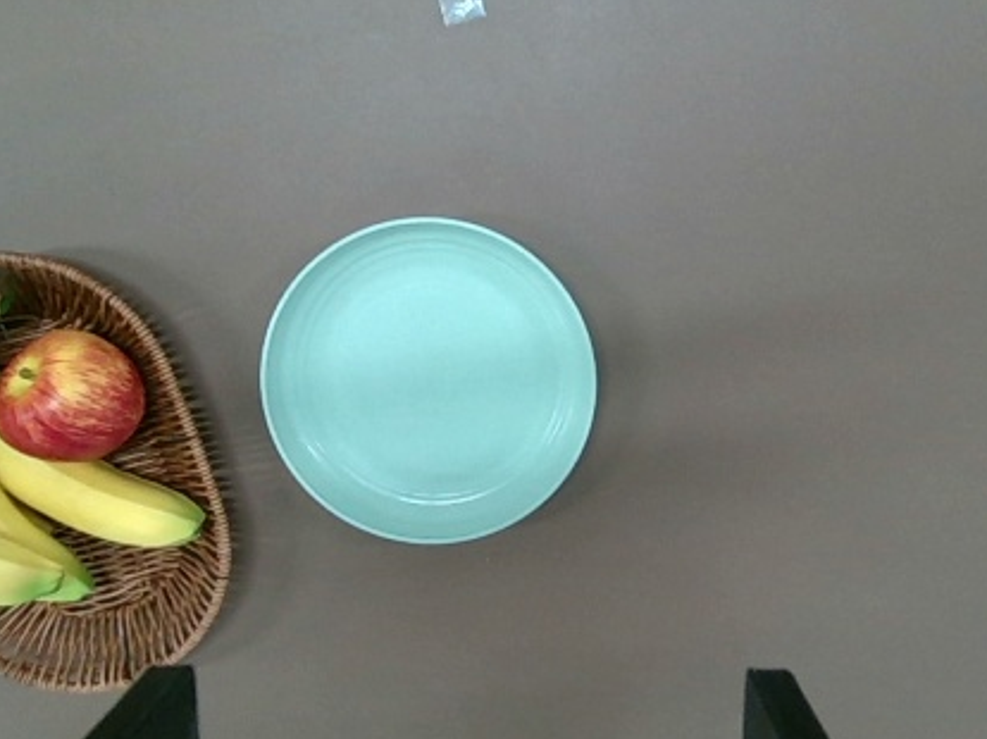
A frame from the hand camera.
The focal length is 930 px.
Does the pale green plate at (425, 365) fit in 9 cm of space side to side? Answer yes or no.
No.
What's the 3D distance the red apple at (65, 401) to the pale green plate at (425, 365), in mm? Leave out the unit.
199
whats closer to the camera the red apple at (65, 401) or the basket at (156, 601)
red apple
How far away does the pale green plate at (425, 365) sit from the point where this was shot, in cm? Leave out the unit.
56.4
